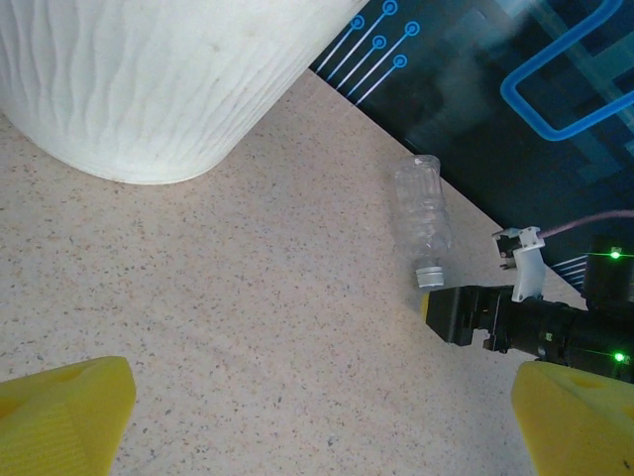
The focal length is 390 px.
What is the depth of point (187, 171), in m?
0.34
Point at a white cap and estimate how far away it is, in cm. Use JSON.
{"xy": [430, 277], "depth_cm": 46.0}
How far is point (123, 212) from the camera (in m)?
0.32
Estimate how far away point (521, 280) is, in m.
0.37
